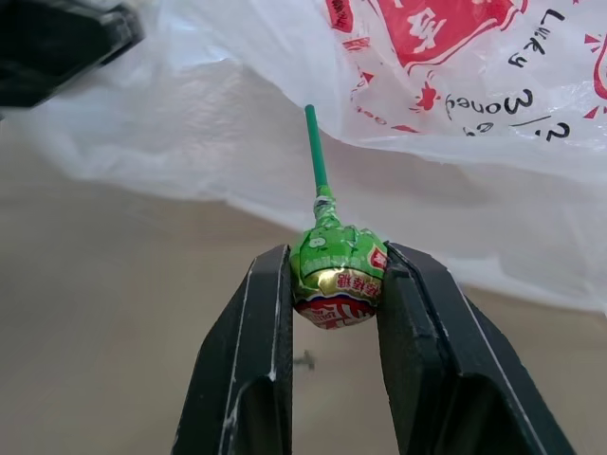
When you look at this picture and think about how far things are from the camera, which would you say is nearer, the point at (431, 335) or the point at (321, 320)? the point at (431, 335)
Find the depth of the green-wrapped lollipop near (337, 276). about 3.3 inches
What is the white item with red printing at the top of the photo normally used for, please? Carrying or holding items
Tell me how far into the scene the point at (413, 257) sits, measured from the camera. about 3.3 inches
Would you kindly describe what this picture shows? Two black gripper fingers hold a lollipop in a shiny green, gold and red wrapper with a green stick, in front of a white plastic bag with red and black printing and a blurry beige surface.
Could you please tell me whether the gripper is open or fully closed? The gripper is partly open, with its fingers closed around an object between them.
Compute the norm of the vector from the point at (413, 257) to the green-wrapped lollipop near (337, 276). about 0.7 inches
